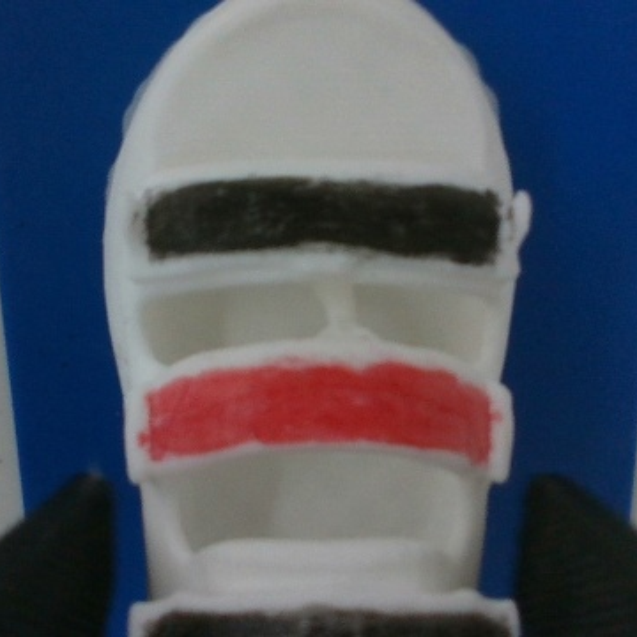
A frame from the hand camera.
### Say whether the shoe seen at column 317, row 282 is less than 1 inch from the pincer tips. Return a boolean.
False

